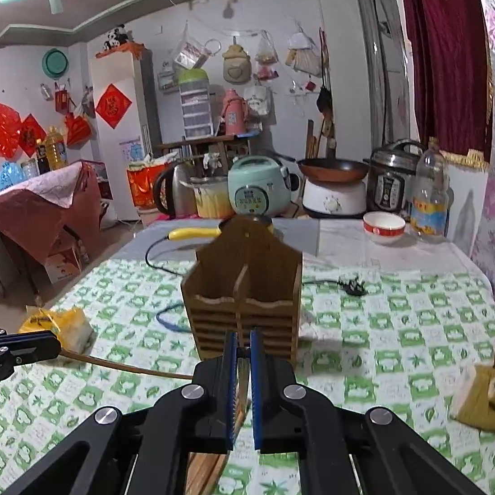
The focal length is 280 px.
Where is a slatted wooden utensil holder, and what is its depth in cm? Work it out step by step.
Position in the image: (242, 285)
Endpoints: (181, 285), (301, 292)
Span in the image = √((301 − 181)² + (292 − 285)²) = 120 px
True span ≈ 14.6 cm
Distance from the camera = focal length × true span ÷ span in the image = 280 × 14.6 ÷ 120 = 34.1 cm
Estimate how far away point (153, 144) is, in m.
2.332
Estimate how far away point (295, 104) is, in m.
2.064
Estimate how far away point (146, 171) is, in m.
1.883
